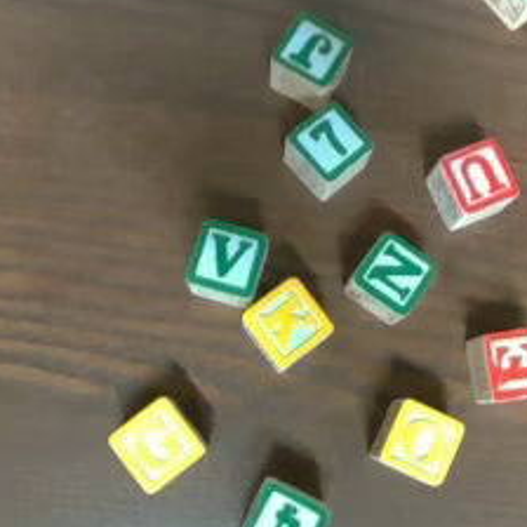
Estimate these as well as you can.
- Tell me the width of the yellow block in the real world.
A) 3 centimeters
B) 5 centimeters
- A)
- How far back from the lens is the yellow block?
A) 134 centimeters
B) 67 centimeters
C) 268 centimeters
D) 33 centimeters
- D)
